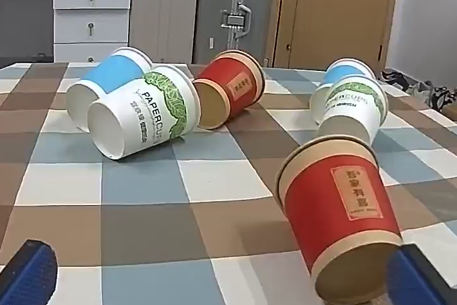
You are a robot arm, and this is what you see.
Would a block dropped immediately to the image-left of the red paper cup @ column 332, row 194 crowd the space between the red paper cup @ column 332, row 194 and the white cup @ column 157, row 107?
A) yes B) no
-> A)
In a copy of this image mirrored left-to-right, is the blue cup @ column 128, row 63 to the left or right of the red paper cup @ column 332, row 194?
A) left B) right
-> B)
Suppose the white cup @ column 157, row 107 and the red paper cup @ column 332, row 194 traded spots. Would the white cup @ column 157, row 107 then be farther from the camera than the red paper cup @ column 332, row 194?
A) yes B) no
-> B)
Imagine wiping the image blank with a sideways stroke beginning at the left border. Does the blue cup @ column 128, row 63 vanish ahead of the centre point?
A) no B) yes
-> B)
